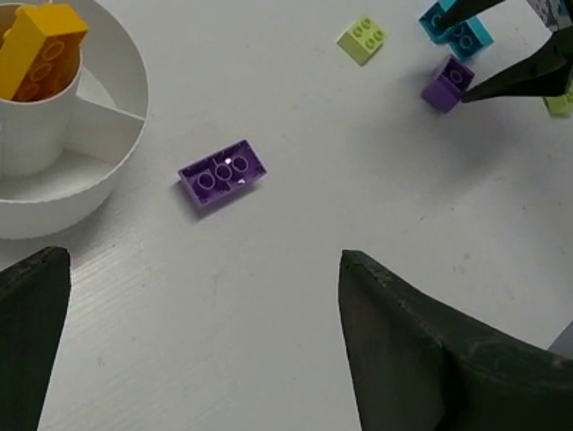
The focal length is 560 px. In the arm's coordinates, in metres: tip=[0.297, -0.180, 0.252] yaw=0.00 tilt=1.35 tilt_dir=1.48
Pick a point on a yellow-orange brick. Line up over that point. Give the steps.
Yellow-orange brick: at (34, 66)
Going straight down, the gripper lands at: (81, 375)
Error right in the picture ≈ -0.055 m
Error up in the picture ≈ 0.134 m
Picture right, in the arm's axes = (cos(yaw), sin(yaw)) = (cos(0.00), sin(0.00)) = (1.000, 0.000)
Picture up, in the arm's axes = (-sin(yaw), cos(yaw)) = (0.000, 1.000)
Move = error right × picture right + error up × picture up = -0.055 × (1.000, 0.000) + 0.134 × (0.000, 1.000) = (-0.055, 0.134) m
Goal = tip + move = (0.297, -0.180) + (-0.055, 0.134) = (0.242, -0.046) m
Length of the move = √((-0.055)² + 0.134²) = 0.145 m
Lined up to begin with (within 0.02 m)? 0.145 ≥ 0.02, so no
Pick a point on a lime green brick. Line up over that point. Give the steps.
Lime green brick: at (364, 37)
Going straight down, the gripper lands at: (81, 375)
Error right in the picture ≈ 0.223 m
Error up in the picture ≈ 0.313 m
Picture right, in the arm's axes = (cos(yaw), sin(yaw)) = (cos(0.00), sin(0.00)) = (1.000, 0.000)
Picture up, in the arm's axes = (-sin(yaw), cos(yaw)) = (0.000, 1.000)
Move = error right × picture right + error up × picture up = 0.223 × (1.000, 0.000) + 0.313 × (0.000, 1.000) = (0.223, 0.313) m
Goal = tip + move = (0.297, -0.180) + (0.223, 0.313) = (0.520, 0.133) m
Length of the move = √(0.223² + 0.313²) = 0.384 m
Lined up to begin with (within 0.02 m)? 0.384 ≥ 0.02, so no
